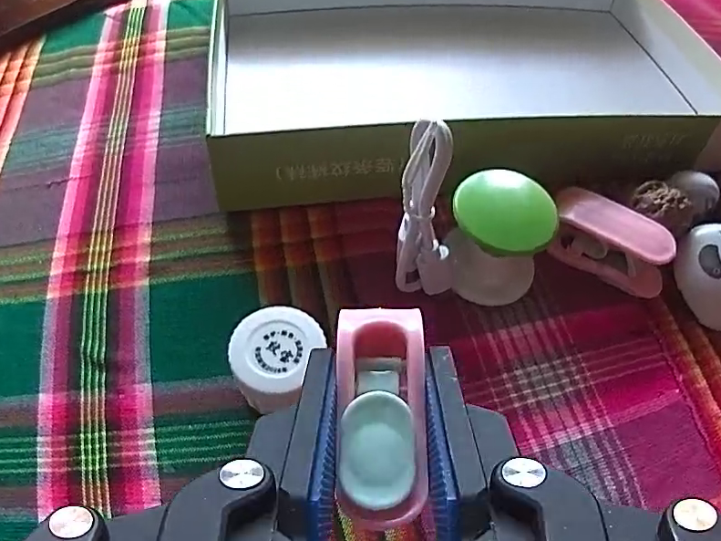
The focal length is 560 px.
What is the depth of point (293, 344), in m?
0.146
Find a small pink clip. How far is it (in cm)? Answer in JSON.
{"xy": [378, 378], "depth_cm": 11.4}
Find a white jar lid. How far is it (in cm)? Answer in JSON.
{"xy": [275, 355], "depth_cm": 14.4}
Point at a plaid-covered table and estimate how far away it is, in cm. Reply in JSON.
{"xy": [14, 332], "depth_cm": 15.8}
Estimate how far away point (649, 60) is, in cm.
28.9
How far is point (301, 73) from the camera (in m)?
0.251
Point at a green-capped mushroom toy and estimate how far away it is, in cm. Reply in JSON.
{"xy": [501, 223], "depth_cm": 16.4}
